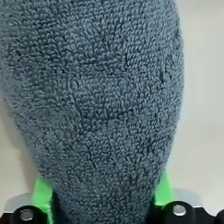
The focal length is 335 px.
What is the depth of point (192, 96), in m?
0.234
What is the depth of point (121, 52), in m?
0.103
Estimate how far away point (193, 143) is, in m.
0.244
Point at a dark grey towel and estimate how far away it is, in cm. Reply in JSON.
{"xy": [80, 104], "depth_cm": 10.6}
